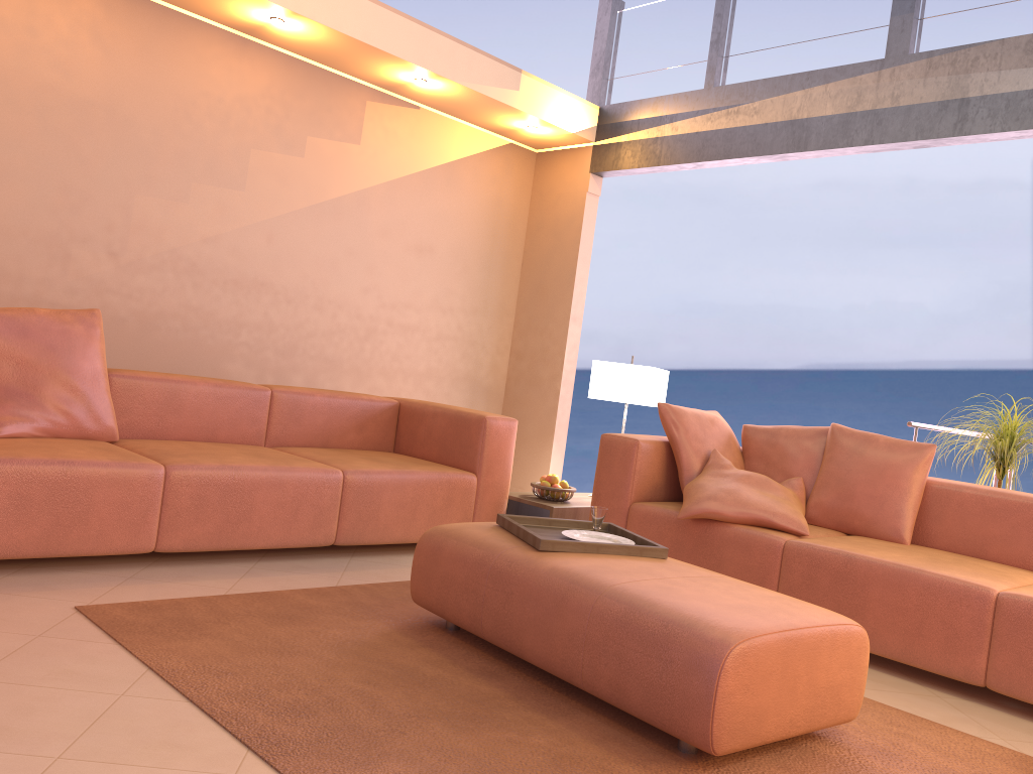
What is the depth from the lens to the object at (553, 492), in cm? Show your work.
Edges: (530, 484), (575, 492)
Actual size parallel to the image plane ≈ 23.4 cm
Apparent size = √((575 - 530)² + (492 - 484)²) = 46 px
Focal length ≈ 890 px
Depth = focal length × actual size / apparent size = 890 × 23.4 / 46 = 452.7 cm
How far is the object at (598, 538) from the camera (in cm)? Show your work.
Edges: (562, 534), (631, 539)
Actual size parallel to the image plane ≈ 22.6 cm
Apparent size = √((631 - 562)² + (539 - 534)²) = 69 px
Depth = focal length × actual size / apparent size = 890 × 22.6 / 69 = 291.5 cm
